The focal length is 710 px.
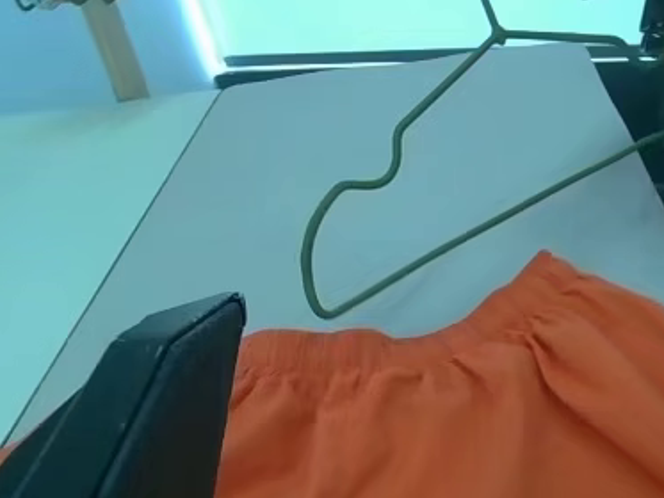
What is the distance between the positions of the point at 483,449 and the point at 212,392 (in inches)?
9.69

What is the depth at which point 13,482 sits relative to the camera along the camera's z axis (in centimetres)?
6.5

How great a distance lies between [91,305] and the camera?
0.512 m

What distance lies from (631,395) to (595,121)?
0.330 meters

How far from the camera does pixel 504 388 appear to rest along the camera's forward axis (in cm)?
32.5

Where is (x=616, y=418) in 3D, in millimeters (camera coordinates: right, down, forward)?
(124, 74, 293)

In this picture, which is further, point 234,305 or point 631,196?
point 631,196

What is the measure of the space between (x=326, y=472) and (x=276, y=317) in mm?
144

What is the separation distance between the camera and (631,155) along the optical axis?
0.508 meters

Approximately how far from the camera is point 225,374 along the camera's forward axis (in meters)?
0.099

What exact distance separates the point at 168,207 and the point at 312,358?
0.921 ft

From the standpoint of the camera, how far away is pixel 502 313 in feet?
1.213

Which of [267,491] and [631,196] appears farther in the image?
[631,196]

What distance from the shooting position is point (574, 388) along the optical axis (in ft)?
1.027

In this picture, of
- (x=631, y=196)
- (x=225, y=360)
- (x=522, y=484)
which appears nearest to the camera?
(x=225, y=360)

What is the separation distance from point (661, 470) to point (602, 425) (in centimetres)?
3.0

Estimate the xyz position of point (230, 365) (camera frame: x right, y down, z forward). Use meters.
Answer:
(-0.014, 0.016, 0.101)

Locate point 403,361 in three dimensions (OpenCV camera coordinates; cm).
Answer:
(3.8, 5.9, 37.0)

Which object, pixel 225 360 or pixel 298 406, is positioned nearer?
pixel 225 360

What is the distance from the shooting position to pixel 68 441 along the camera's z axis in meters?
0.068

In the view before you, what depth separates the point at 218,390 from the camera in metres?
0.094

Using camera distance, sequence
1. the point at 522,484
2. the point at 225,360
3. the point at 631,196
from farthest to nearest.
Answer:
the point at 631,196
the point at 522,484
the point at 225,360

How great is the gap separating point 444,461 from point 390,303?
14.1cm
